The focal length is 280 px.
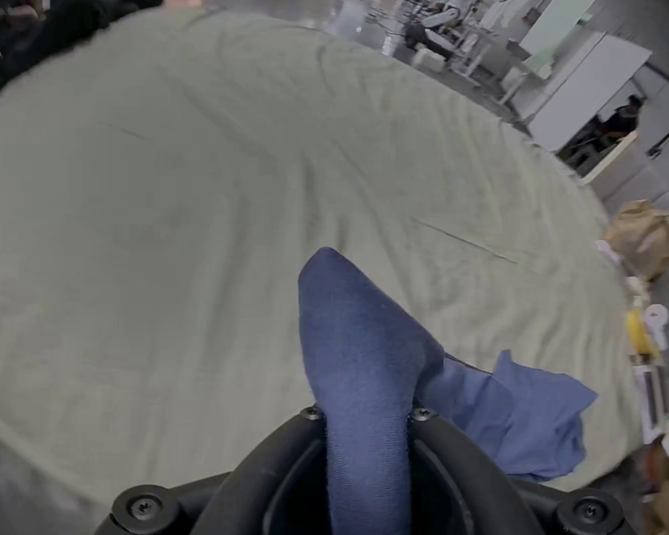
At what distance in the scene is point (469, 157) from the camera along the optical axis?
1.820ft

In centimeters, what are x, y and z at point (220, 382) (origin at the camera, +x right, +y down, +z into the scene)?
(-9.5, 9.2, 21.1)

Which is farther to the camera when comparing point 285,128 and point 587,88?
point 587,88

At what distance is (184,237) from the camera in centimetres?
26.3

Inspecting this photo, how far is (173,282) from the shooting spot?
239mm

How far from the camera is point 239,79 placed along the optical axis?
43.9cm

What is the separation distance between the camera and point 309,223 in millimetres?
317

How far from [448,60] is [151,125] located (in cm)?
396.4

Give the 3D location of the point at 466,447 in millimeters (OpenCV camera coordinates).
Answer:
(36, 52, 65)

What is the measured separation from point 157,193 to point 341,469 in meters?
0.319

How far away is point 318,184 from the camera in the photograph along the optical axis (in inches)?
13.94

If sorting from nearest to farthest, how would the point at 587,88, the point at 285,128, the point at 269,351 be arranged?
the point at 269,351
the point at 285,128
the point at 587,88

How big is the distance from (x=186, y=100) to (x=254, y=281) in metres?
0.339

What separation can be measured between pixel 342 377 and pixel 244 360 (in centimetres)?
15.3

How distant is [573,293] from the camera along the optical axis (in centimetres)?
44.0

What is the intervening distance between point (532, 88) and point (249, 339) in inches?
177.79

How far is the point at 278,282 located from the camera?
0.270 m

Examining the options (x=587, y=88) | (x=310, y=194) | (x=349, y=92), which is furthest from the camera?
(x=587, y=88)

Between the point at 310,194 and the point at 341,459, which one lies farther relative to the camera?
the point at 310,194

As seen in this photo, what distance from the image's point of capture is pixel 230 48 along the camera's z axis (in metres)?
0.505

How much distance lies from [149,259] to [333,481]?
254 mm

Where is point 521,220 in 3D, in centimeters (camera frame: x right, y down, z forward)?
(38.3, -10.1, 49.7)

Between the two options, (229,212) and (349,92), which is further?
(349,92)
